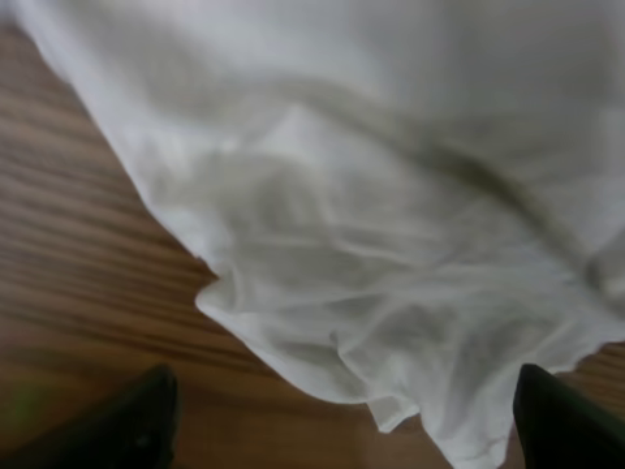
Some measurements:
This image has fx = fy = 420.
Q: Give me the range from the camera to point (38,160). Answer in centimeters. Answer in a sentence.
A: Along the camera's viewing axis, point (38,160) is 14.2 cm out.
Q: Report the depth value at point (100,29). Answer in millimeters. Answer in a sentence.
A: From the viewpoint of this photo, point (100,29) is 120 mm away.
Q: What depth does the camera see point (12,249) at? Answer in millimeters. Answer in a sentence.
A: The range from the camera to point (12,249) is 161 mm.
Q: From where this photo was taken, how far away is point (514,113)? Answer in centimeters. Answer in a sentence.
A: The depth of point (514,113) is 13.9 cm.
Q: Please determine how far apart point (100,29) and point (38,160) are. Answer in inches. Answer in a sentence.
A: Point (100,29) and point (38,160) sit about 1.9 in from each other.
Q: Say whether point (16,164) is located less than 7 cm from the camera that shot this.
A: nope
